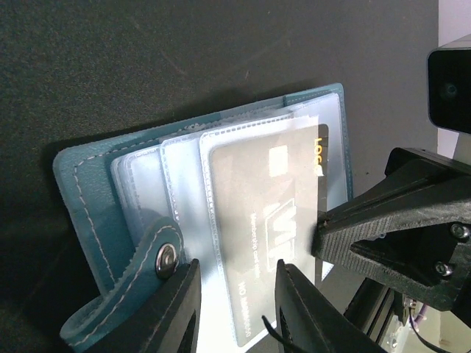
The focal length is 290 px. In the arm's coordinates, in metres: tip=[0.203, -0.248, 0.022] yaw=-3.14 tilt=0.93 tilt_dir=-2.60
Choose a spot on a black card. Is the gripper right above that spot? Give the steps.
Black card: pixel (270, 178)
Going straight down, the gripper lands at: (217, 272)
Gap right in the picture ≈ 0.023 m
Gap up in the picture ≈ 0.033 m
Picture right, in the arm's axes = (cos(yaw), sin(yaw)) = (cos(-3.14), sin(-3.14)) = (-1.000, -0.002)
Picture up, in the arm's axes = (-sin(yaw), cos(yaw)) = (0.002, -1.000)
Move = gap right × picture right + gap up × picture up = 0.023 × (-1.000, -0.002) + 0.033 × (0.002, -1.000) = (-0.023, -0.033) m
New position = tip + move = (0.203, -0.248) + (-0.023, -0.033) = (0.180, -0.281) m
Distance to move = √((-0.023)² + (-0.033)²) = 0.040 m
Lined up (within 0.02 m)? 0.040 ≥ 0.02, so no
